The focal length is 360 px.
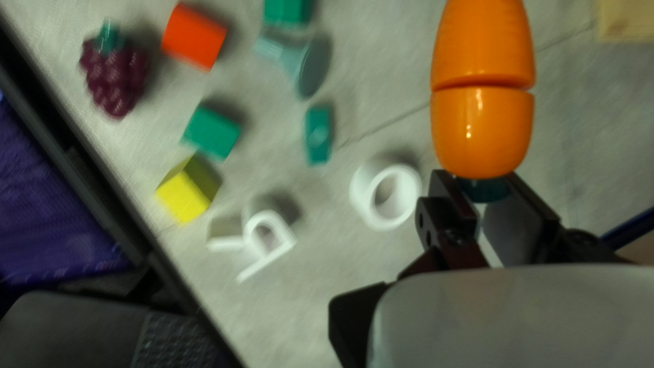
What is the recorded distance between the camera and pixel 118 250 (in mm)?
341

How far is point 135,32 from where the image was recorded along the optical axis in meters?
0.299

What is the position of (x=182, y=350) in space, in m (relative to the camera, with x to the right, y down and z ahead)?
(-0.241, 0.276, 0.605)

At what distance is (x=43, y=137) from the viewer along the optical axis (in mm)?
290

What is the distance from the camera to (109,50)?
0.853ft

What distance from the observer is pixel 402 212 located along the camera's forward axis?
1.280ft

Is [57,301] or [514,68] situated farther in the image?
[57,301]

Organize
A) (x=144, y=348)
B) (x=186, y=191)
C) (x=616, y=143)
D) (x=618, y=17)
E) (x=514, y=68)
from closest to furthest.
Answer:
(x=514, y=68), (x=186, y=191), (x=618, y=17), (x=616, y=143), (x=144, y=348)

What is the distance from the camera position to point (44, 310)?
54.3 cm

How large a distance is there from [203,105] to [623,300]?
1.068 ft

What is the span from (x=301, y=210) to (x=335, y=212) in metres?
0.040

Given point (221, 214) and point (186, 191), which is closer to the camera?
point (186, 191)

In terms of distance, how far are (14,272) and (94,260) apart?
0.126 meters

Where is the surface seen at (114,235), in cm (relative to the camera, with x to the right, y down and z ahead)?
(-19.4, 4.7, 33.1)

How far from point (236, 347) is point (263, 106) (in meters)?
0.289

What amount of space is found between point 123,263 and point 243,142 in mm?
162

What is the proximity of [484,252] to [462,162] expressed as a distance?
1.352 ft

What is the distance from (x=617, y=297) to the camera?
0.243 feet

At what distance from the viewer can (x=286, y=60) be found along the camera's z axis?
1.015 feet

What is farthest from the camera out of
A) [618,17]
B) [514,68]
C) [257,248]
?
[618,17]

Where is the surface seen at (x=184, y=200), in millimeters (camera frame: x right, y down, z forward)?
(-126, 14, 321)

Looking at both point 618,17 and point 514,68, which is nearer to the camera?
point 514,68

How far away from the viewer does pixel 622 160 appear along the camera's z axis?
1.642 ft
